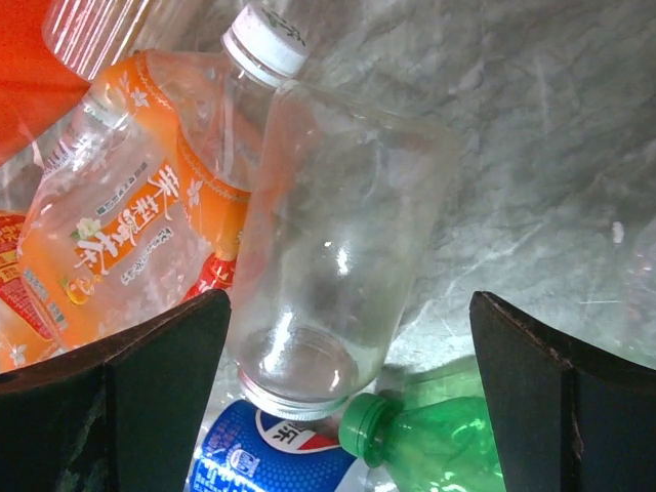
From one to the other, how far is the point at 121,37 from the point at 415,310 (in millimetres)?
186

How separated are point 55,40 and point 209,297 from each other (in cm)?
16.5

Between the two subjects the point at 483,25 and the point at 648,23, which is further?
the point at 483,25

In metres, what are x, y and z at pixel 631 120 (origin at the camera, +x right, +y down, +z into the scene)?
(0.111, -0.046, 0.152)

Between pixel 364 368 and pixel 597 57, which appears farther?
pixel 364 368

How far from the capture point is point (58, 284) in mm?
237

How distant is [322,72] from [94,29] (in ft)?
0.35

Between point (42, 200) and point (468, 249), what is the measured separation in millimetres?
216

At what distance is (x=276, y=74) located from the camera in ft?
0.59

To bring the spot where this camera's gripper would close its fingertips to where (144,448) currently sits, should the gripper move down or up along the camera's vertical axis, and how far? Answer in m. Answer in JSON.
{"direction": "down", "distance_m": 0.025}

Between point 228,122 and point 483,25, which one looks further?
point 228,122

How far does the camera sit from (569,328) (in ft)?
0.58

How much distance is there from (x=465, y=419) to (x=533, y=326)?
0.304ft

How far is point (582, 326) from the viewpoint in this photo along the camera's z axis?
0.17 metres

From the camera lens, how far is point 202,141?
0.639ft

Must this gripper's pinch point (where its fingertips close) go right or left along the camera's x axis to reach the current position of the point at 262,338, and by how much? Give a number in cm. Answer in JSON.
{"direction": "left", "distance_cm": 3.4}

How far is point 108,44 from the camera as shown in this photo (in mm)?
213

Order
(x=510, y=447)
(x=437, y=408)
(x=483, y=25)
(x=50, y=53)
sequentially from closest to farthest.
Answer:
(x=510, y=447), (x=483, y=25), (x=437, y=408), (x=50, y=53)

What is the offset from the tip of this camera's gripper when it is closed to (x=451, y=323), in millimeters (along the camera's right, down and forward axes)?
(50, 18, 53)

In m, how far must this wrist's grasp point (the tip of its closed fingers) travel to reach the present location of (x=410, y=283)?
0.06

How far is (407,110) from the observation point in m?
0.19

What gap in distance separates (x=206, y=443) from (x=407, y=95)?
200 millimetres

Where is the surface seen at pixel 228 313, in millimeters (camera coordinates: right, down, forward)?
(-33, 23, 154)

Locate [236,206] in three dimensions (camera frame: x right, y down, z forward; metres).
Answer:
(-0.037, -0.016, 0.187)

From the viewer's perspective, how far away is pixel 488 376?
0.407 ft

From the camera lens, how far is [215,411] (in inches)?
11.64

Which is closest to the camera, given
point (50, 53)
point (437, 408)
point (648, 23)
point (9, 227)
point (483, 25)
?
point (648, 23)
